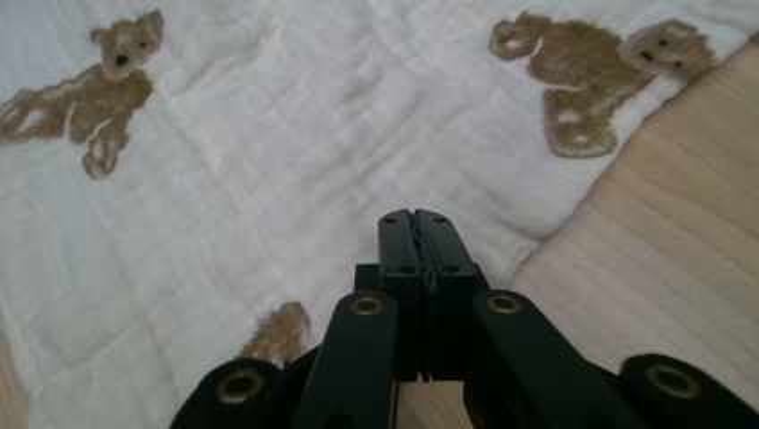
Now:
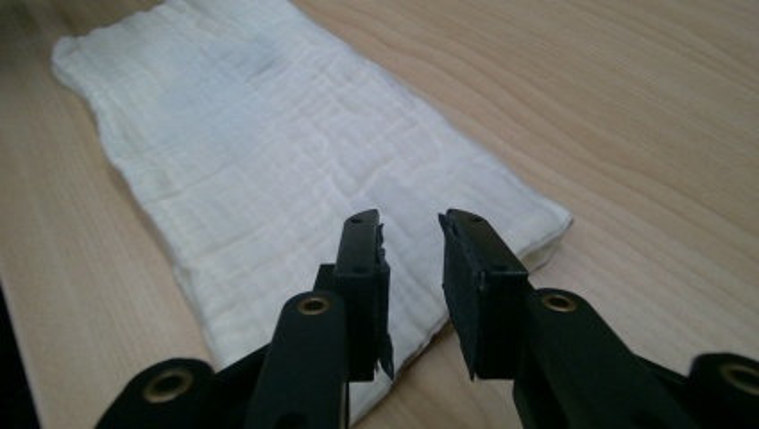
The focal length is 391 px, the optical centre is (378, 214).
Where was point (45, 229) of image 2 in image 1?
out of view
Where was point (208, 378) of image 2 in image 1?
on the gripper
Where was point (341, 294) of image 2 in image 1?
on the gripper
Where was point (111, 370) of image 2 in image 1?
out of view
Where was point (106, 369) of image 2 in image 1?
out of view
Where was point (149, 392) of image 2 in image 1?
on the gripper
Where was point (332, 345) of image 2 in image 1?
on the gripper
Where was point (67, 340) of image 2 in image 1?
out of view
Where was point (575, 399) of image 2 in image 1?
on the gripper
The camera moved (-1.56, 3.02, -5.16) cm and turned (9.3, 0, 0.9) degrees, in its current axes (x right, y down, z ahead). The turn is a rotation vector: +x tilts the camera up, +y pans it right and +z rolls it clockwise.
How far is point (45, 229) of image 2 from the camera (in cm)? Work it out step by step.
Same point in image 1: out of view, so can't triangulate
Depth ≈ 18.5 cm
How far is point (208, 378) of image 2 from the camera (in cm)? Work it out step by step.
Same point in image 1: it moves with the camera, so can't triangulate
Depth ≈ 5.7 cm
